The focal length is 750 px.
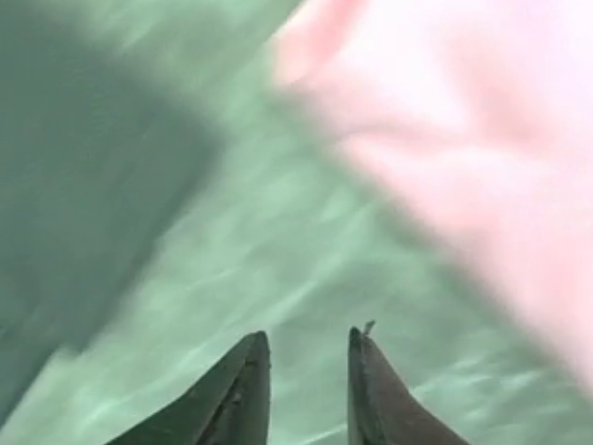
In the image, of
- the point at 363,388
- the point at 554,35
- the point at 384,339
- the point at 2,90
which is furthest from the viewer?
the point at 384,339

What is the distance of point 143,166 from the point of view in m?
0.242

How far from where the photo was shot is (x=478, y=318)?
292 millimetres

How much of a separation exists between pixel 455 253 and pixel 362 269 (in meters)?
0.034

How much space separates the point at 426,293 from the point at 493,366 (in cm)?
4.6

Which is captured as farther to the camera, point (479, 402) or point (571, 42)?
point (479, 402)

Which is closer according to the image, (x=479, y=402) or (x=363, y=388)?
(x=363, y=388)

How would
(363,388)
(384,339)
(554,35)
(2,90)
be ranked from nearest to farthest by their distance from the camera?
1. (363,388)
2. (2,90)
3. (554,35)
4. (384,339)

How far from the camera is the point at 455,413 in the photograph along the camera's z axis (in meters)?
0.296

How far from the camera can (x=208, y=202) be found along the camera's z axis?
9.85 inches

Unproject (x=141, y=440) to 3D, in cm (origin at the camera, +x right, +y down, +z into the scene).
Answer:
(-1.9, 2.7, 9.3)

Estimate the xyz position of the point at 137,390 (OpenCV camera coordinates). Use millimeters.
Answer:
(-54, 57, 253)

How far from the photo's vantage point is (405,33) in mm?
230

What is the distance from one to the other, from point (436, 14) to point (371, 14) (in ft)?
0.074

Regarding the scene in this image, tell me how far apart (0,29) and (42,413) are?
0.394 ft

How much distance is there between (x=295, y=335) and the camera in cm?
26.8

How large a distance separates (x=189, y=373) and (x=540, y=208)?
13.9cm

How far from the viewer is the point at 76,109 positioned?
233 mm

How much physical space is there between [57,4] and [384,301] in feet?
0.486

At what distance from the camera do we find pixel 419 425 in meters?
0.096

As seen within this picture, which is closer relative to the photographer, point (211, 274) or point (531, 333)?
point (211, 274)

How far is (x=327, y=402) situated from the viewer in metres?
0.277

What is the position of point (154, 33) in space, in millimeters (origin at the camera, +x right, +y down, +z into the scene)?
(-43, -58, 236)
